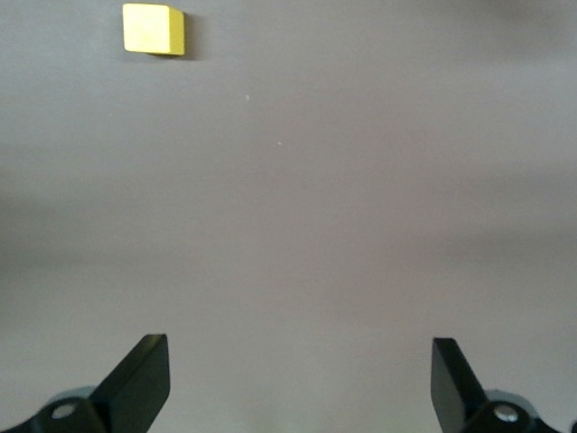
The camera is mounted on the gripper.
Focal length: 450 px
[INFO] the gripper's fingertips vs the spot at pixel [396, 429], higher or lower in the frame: higher
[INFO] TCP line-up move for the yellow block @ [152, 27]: left 18 cm, then up 19 cm
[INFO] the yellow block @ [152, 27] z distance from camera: 48 cm
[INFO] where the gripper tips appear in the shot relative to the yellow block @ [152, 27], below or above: below
